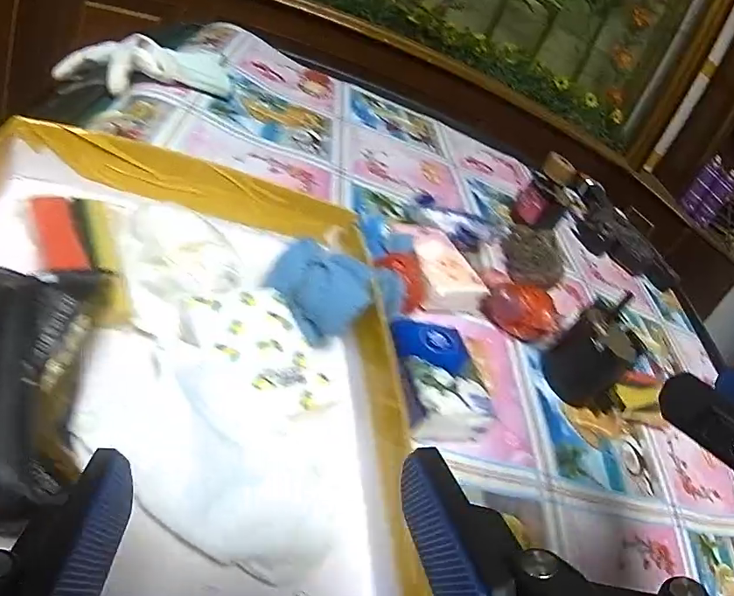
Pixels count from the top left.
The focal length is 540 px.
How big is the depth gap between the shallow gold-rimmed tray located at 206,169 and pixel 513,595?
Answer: 242 mm.
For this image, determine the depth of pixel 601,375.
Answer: 366 mm.
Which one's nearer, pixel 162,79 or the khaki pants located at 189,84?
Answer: Not in the image.
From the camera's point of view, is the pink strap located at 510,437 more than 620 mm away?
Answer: Can't see any pink strap.
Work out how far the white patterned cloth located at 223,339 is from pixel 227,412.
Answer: 41 mm.
